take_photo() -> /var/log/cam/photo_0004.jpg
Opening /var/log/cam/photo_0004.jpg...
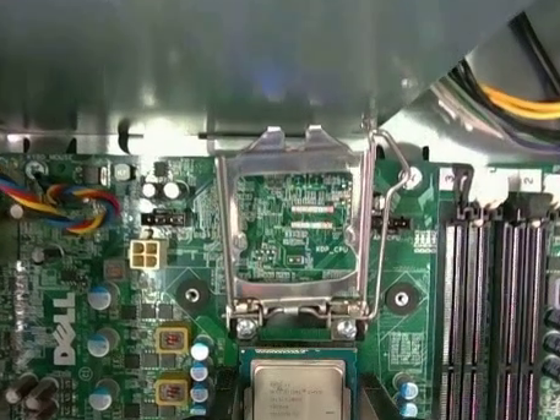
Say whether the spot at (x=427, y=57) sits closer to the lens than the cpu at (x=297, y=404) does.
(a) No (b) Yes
(b)

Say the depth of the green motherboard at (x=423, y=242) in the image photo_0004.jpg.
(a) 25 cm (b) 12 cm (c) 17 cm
(c)

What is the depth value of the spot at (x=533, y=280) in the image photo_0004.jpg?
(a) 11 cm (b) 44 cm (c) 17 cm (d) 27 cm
(c)

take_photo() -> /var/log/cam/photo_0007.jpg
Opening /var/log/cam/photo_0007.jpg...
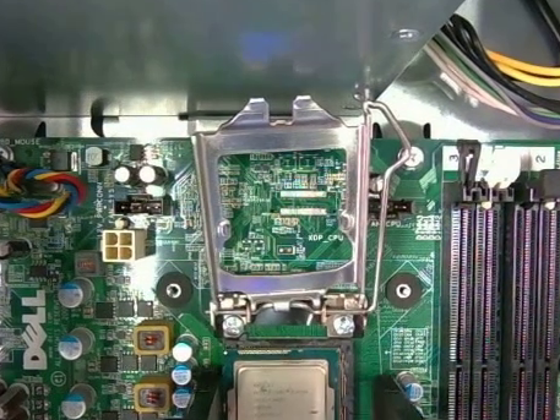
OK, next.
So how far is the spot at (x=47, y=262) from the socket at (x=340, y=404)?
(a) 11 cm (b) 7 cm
(a)

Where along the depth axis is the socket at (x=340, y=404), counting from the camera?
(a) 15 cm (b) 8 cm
(a)

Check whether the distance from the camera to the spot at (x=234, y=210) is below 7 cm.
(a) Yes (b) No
(b)

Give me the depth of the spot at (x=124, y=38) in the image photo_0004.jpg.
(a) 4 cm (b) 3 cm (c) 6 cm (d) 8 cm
(d)

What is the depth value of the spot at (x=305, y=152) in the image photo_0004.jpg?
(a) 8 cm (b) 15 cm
(b)

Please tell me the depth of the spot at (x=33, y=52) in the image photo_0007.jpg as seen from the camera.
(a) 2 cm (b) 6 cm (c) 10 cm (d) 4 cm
(c)

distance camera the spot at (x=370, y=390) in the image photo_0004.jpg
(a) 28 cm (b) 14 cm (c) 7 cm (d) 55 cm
(b)

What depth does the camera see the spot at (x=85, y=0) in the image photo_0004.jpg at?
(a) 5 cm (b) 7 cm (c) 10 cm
(b)

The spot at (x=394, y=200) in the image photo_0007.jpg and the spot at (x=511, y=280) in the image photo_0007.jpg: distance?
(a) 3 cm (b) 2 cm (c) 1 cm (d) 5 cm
(d)

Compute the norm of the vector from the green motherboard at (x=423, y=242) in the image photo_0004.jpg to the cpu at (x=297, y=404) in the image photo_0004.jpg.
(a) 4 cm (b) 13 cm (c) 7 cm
(c)

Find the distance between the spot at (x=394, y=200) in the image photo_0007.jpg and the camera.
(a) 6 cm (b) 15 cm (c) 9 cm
(b)

